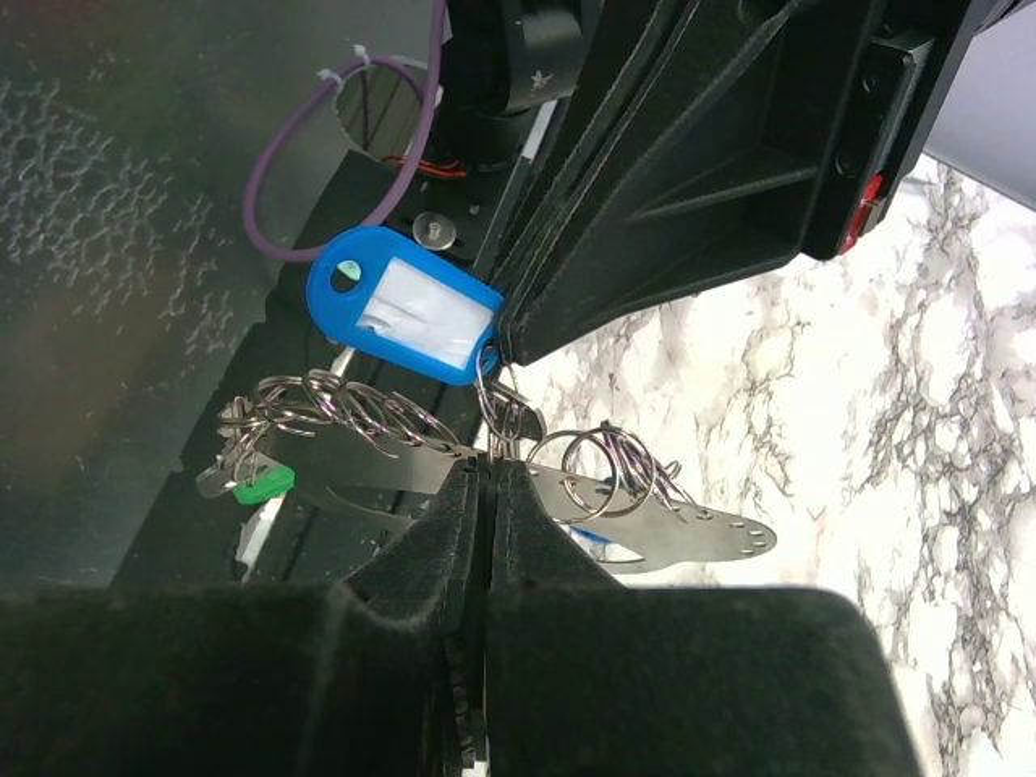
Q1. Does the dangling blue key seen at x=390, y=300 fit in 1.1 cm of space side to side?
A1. No.

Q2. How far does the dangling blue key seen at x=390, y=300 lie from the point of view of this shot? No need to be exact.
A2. About 0.11 m.

